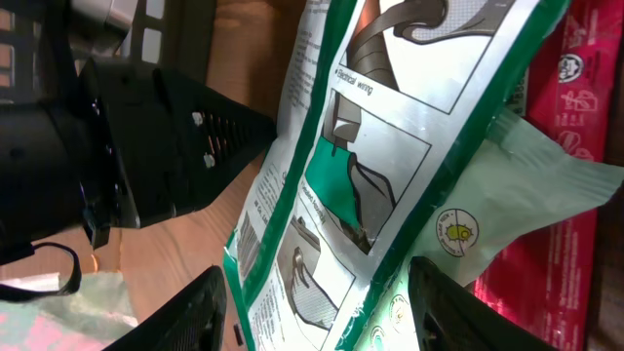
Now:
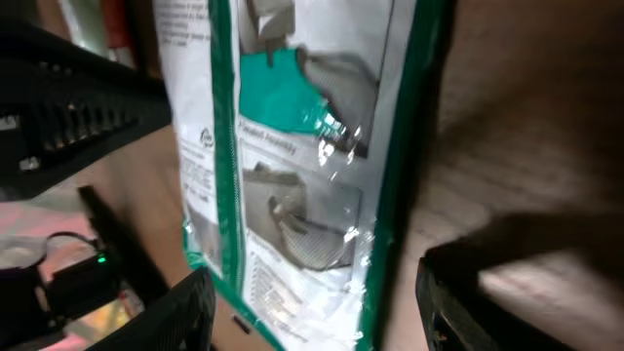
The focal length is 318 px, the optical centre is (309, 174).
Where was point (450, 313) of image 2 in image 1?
on the gripper
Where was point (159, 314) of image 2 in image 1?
on the gripper
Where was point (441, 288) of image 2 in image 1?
on the gripper
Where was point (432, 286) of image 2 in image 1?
on the gripper
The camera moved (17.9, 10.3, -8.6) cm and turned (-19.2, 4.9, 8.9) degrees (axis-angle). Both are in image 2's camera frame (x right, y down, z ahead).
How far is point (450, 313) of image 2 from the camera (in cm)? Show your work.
Same point in image 1: it moves with the camera, so can't triangulate
Estimated depth ≈ 7.4 cm
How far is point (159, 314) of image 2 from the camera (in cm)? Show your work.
Same point in image 1: it moves with the camera, so can't triangulate
Estimated depth ≈ 6.6 cm
